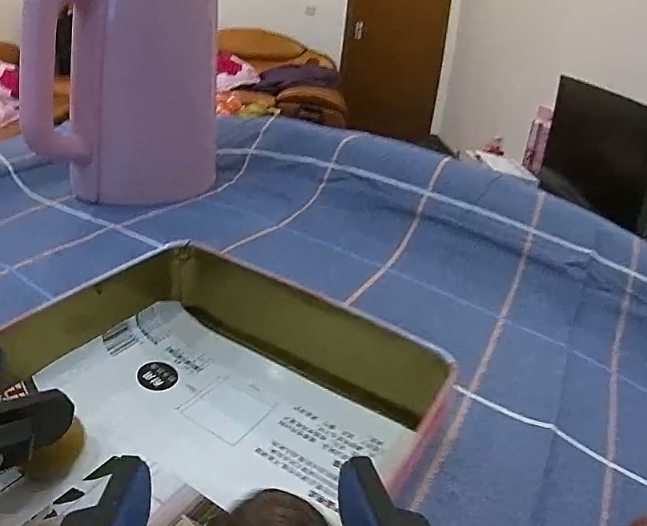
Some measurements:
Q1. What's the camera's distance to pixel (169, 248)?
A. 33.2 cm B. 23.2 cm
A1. B.

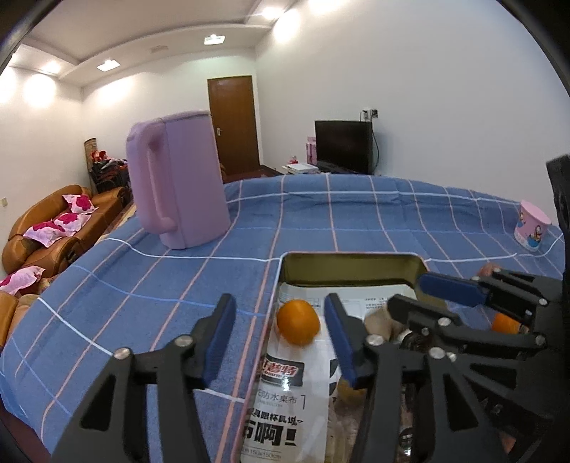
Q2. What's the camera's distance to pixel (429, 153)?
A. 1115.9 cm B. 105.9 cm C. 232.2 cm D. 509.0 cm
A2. B.

